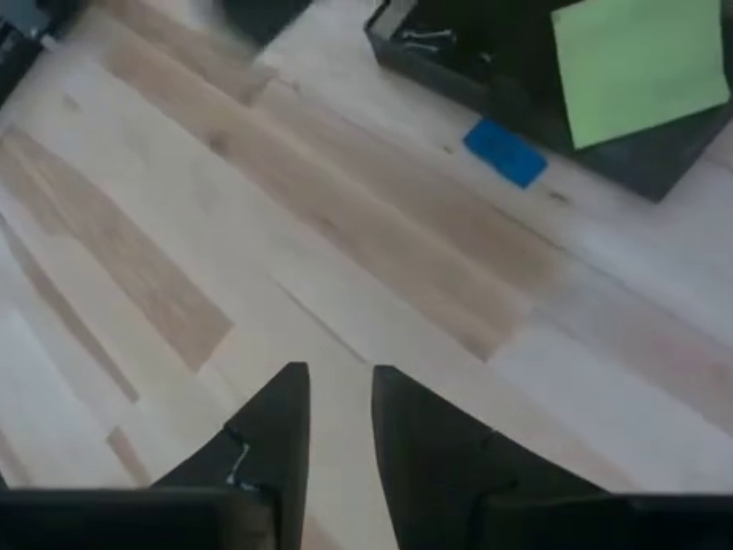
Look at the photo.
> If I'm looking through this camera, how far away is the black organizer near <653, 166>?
about 28.2cm
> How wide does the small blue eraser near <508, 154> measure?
about 2.5cm
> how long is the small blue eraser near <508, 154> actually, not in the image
about 5.1cm
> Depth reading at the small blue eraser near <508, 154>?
about 32.3cm
